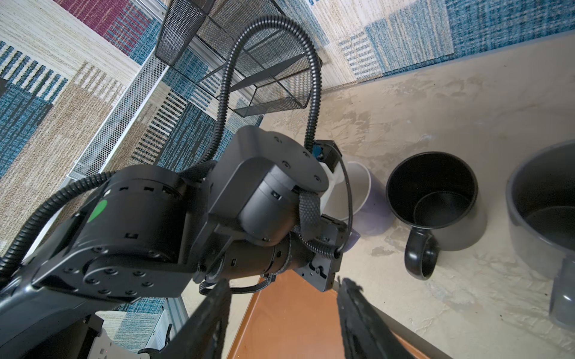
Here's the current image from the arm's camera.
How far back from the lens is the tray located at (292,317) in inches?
14.0 inches
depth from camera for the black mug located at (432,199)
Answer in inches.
11.1 inches
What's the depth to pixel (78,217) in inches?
5.3 inches
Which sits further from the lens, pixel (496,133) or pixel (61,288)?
Pixel (496,133)
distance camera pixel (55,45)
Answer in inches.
19.9 inches
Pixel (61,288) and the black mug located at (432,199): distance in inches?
14.6 inches
